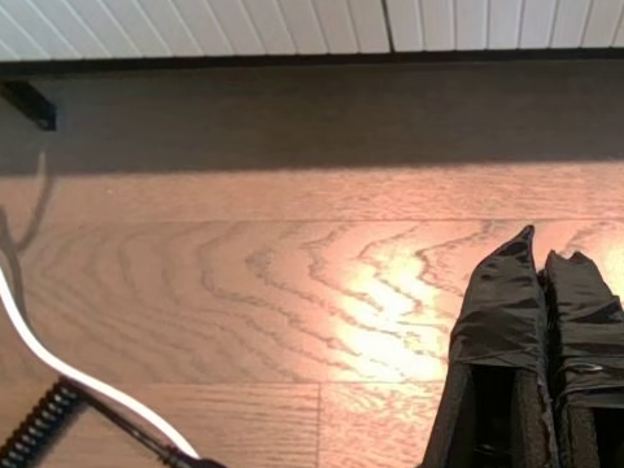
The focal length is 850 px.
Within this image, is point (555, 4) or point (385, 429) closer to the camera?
point (555, 4)

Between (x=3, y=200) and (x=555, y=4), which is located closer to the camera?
(x=555, y=4)

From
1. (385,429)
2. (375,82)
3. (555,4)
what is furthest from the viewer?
(375,82)

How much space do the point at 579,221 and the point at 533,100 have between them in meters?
0.109

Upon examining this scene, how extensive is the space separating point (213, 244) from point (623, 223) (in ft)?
1.067

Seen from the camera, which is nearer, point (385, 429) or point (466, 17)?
point (466, 17)

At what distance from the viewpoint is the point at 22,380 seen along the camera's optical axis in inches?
26.78

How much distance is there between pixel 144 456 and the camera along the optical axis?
648 millimetres

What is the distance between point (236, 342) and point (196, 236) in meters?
0.093

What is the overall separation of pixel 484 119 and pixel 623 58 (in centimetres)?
12.7

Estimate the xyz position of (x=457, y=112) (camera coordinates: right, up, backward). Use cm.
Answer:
(12.1, 10.0, -69.4)

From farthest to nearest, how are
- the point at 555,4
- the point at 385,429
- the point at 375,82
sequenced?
1. the point at 375,82
2. the point at 385,429
3. the point at 555,4

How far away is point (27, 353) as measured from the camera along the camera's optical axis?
68.5cm

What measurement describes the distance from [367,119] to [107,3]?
0.762 feet

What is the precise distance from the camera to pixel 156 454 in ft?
2.122

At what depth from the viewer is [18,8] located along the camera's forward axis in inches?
22.06

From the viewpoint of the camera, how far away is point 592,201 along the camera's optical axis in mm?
653

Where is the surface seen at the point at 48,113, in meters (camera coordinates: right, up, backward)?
(-0.206, 0.094, -0.732)

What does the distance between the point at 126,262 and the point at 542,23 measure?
368mm

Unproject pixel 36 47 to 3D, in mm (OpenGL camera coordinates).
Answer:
(-176, 120, -603)

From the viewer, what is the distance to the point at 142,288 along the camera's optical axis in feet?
2.258

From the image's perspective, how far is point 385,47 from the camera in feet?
1.880

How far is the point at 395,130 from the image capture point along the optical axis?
697 millimetres
